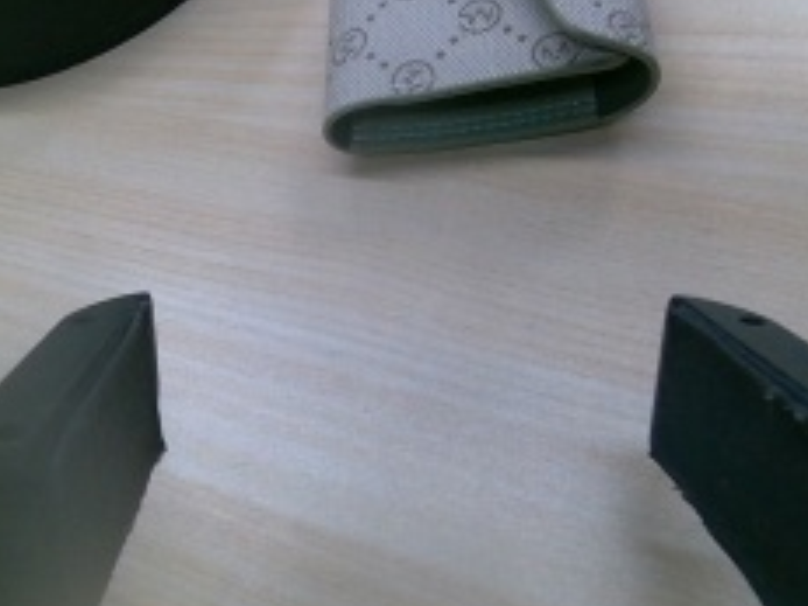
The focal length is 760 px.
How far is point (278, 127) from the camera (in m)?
0.177
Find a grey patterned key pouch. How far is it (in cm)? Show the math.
Location: (491, 50)
Opposite edges: (334, 14), (645, 14)
Size in pixels = 645 − 334 = 311 px
Real size ≈ 6.2 cm
Depth = focal length × real size ÷ size in pixels = 760 × 6.2 ÷ 311 = 15.2 cm
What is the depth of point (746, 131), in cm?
14.7
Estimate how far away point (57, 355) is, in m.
0.082
